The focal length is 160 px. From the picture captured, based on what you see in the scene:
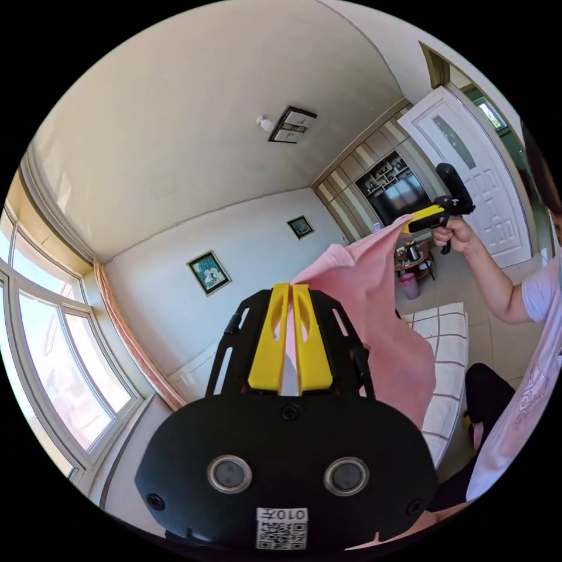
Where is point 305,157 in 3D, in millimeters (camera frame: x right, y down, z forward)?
(445, -2623, 2697)

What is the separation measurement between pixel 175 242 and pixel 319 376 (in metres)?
3.103

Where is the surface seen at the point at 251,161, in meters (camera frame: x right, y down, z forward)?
(-0.513, -2.025, 2.166)

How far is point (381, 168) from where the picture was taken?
2.918 m

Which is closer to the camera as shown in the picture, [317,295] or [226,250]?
[317,295]

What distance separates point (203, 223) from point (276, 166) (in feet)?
5.668

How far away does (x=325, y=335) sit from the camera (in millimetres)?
80

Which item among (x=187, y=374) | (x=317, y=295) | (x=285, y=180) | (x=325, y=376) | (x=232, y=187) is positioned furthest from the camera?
(x=285, y=180)

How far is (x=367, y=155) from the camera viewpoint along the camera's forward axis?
2682 millimetres

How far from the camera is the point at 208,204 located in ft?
8.588

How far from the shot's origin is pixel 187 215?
8.170ft

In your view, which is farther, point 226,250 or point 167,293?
point 226,250

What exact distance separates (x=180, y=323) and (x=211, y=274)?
938 millimetres

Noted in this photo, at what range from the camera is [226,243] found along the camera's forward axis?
282.7 centimetres

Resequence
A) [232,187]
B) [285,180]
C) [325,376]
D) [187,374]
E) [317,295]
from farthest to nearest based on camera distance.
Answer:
[285,180] > [232,187] > [187,374] > [317,295] > [325,376]

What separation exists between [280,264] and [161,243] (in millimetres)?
2248

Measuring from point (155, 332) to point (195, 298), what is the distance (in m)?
0.829

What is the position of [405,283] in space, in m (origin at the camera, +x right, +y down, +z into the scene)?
(1.945, -0.057, 2.183)

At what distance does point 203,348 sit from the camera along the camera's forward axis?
2.265 meters

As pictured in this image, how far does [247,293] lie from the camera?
2.759 metres

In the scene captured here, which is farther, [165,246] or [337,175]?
[337,175]

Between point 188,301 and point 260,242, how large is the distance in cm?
171.3

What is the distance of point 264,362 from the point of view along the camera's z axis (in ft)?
0.230
